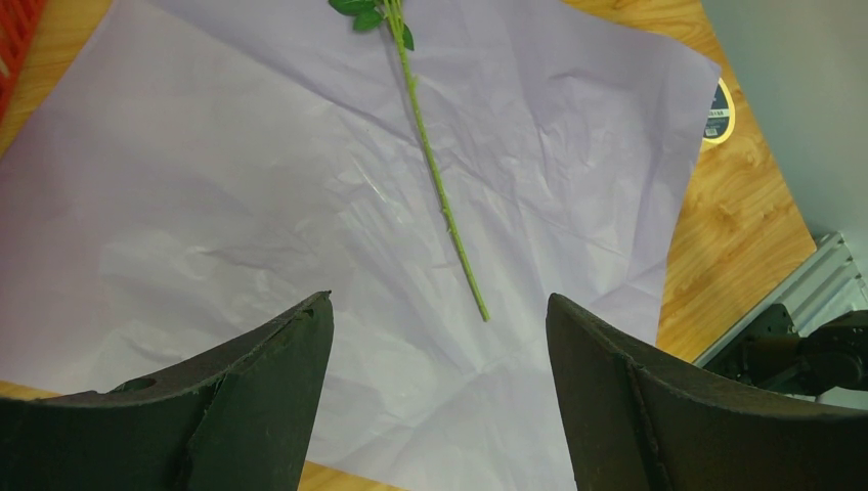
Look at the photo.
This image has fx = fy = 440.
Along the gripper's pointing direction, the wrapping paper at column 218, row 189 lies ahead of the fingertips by 0.16 m.
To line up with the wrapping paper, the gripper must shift left.
